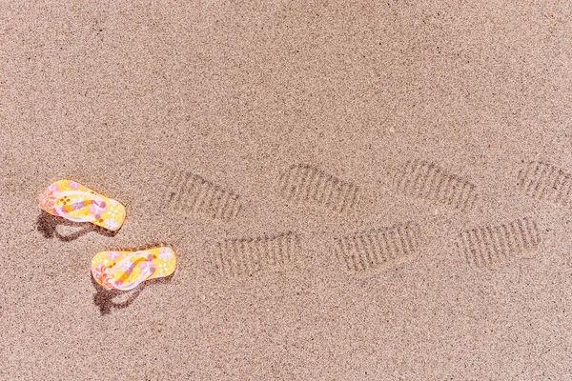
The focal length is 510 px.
distance from the surface at <284, 190> to the flip flop at pixel <82, 205>: 1.8ft
the flip flop at pixel <82, 205> distance from lens: 4.5ft
the surface at <53, 47> z-depth: 4.7ft
